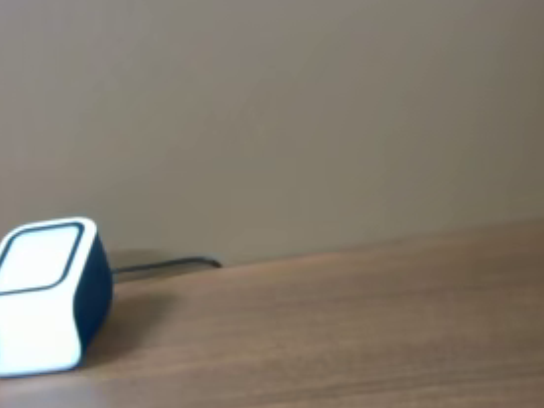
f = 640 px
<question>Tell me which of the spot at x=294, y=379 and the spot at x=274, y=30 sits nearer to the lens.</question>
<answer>The spot at x=294, y=379.</answer>
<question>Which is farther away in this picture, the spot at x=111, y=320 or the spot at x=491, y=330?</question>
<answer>The spot at x=111, y=320.</answer>
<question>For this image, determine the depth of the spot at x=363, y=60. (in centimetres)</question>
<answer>57.1 centimeters.</answer>
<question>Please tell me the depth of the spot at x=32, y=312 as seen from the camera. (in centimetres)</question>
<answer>50.4 centimeters.</answer>
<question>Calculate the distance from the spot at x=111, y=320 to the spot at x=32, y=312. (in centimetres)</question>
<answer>9.2 centimeters.</answer>
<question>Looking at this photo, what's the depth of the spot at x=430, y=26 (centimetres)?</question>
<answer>55.6 centimeters.</answer>
